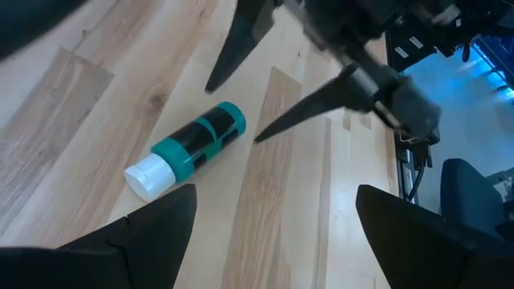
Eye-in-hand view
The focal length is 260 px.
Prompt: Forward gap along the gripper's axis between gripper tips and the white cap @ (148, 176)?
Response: 5.6 centimeters

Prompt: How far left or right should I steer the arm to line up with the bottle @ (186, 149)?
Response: left by 6.1 centimeters

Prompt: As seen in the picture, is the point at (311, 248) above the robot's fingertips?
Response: no

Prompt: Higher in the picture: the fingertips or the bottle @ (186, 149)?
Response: the bottle @ (186, 149)

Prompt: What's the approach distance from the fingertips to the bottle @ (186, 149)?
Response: 7.6 centimeters

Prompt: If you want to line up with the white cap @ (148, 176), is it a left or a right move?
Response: left

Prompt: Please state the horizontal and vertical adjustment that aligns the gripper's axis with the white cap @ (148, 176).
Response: left by 8.2 centimeters / down by 2.0 centimeters

